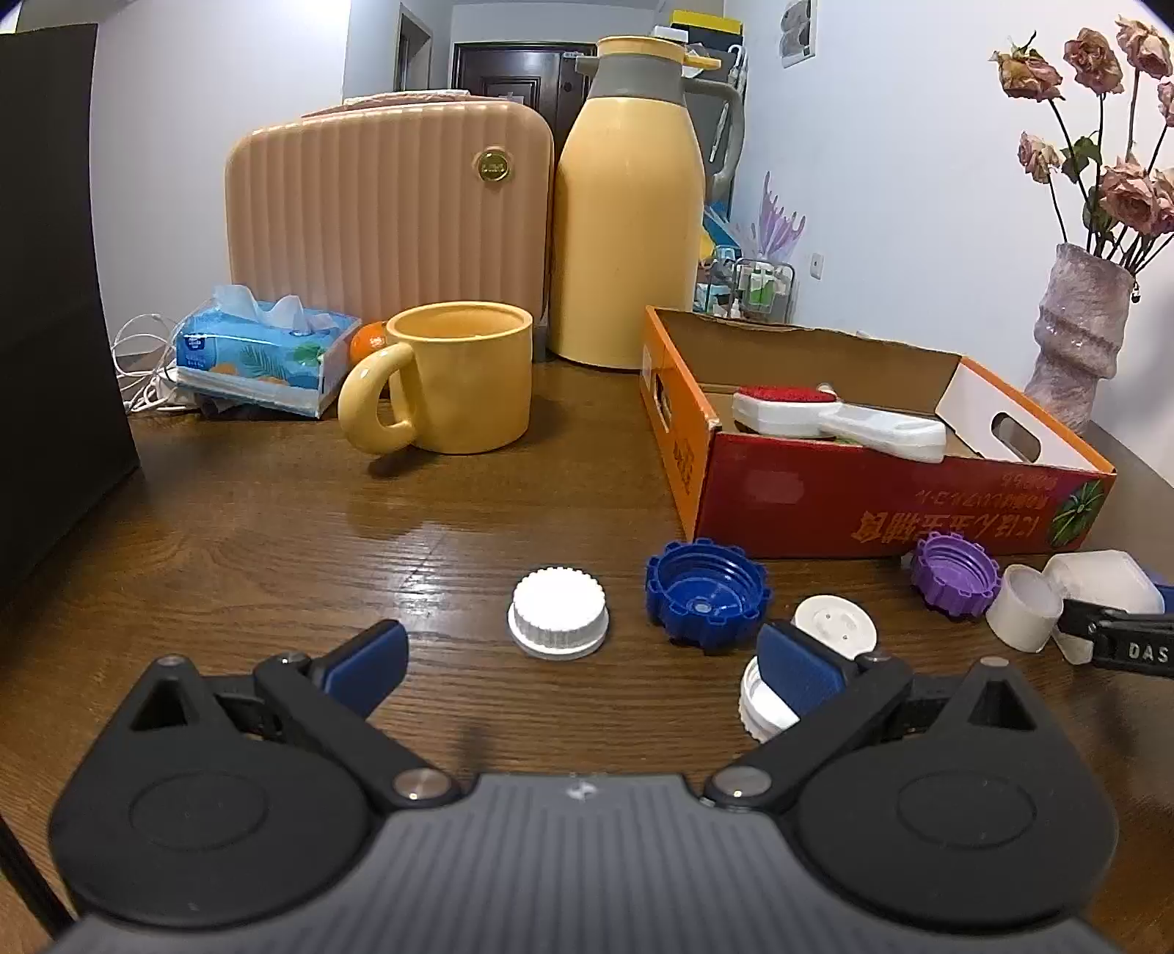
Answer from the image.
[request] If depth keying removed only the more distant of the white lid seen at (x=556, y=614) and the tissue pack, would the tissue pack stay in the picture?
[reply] no
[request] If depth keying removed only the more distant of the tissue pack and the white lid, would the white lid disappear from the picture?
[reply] no
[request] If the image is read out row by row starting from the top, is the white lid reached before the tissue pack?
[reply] no
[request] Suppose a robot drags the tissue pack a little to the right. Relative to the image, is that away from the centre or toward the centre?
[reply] toward the centre
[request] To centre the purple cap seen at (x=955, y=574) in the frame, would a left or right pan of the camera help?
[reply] right
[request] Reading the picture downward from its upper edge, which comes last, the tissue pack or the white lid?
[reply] the white lid
